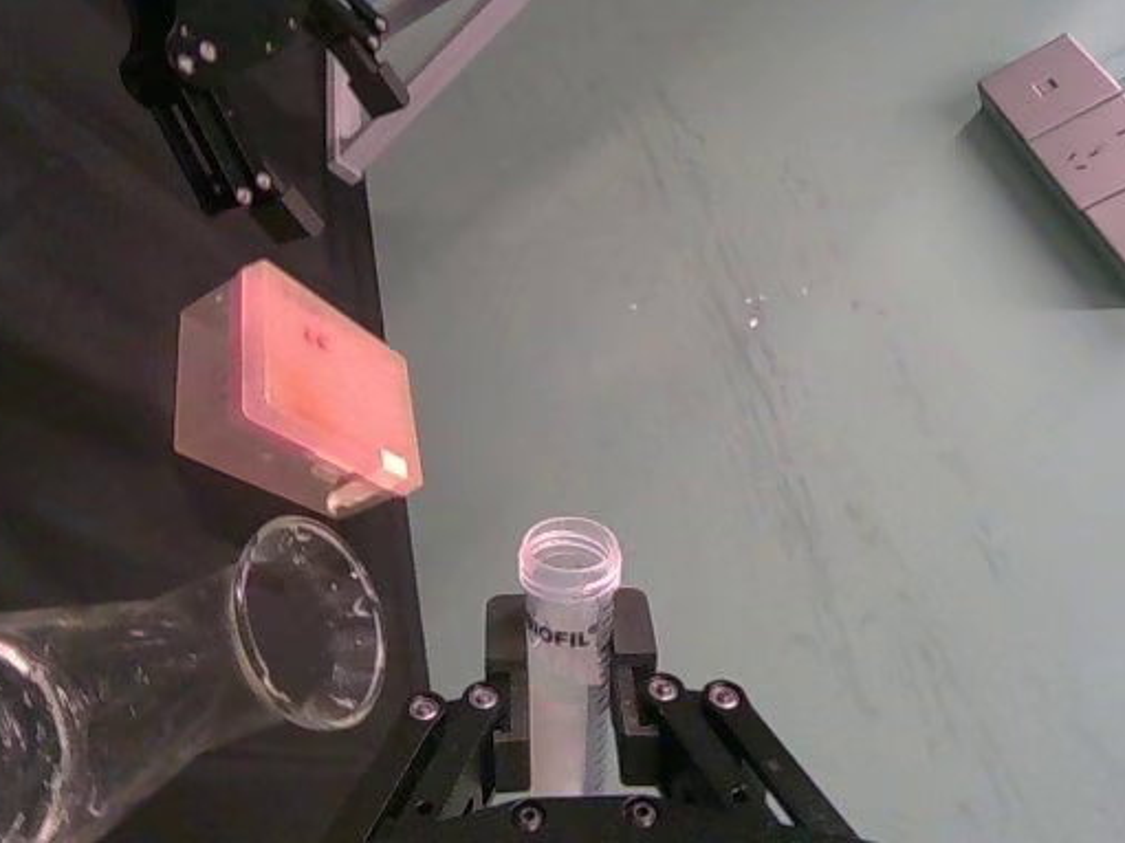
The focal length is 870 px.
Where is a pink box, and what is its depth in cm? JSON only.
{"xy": [293, 403], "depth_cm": 37.6}
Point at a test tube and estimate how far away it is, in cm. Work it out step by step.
Pixel: (562, 668)
Edge pixels: (529, 655), (608, 655)
Size in pixels = 608 - 529 = 79 px
Actual size ≈ 1.3 cm
Depth = focal length × actual size / size in pixels = 870 × 1.3 / 79 = 14.3 cm
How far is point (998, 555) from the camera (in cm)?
66.3
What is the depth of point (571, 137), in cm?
107.7
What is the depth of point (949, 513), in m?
0.692
